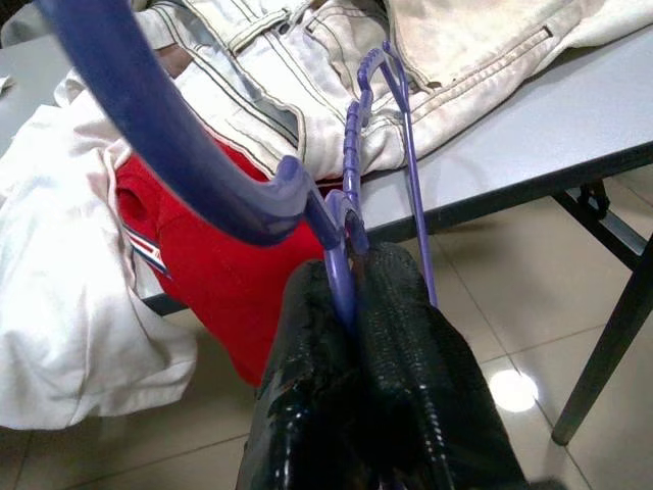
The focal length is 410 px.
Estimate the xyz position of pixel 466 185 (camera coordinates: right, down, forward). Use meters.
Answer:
(0.073, -0.028, 0.214)

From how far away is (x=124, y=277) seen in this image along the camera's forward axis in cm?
19.1

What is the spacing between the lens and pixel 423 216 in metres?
0.200

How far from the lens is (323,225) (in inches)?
2.81

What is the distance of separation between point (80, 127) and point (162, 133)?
21.7cm

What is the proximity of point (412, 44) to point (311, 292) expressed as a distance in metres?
0.227

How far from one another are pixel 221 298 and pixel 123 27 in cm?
14.9

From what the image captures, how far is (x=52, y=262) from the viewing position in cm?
19.0

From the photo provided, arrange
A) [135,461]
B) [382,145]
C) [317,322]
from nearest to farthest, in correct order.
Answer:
[317,322] < [382,145] < [135,461]

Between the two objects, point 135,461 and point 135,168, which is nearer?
point 135,168

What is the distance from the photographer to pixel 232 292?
0.182 metres

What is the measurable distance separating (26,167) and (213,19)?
0.143 m

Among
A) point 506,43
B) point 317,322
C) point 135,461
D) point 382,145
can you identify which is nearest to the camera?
point 317,322

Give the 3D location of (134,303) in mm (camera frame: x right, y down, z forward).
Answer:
(-89, 30, 192)

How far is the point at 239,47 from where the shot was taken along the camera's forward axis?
24.6cm

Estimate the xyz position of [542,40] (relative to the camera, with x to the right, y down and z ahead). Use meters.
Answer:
(0.137, -0.126, 0.261)

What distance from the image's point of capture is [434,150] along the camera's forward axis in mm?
224

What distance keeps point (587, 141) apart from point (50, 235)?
0.286 metres

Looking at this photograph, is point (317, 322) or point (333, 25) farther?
point (333, 25)

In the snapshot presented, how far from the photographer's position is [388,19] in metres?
0.251

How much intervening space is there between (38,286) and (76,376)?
0.044 meters

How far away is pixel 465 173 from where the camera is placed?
0.718 feet

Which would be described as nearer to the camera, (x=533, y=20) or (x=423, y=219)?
(x=423, y=219)
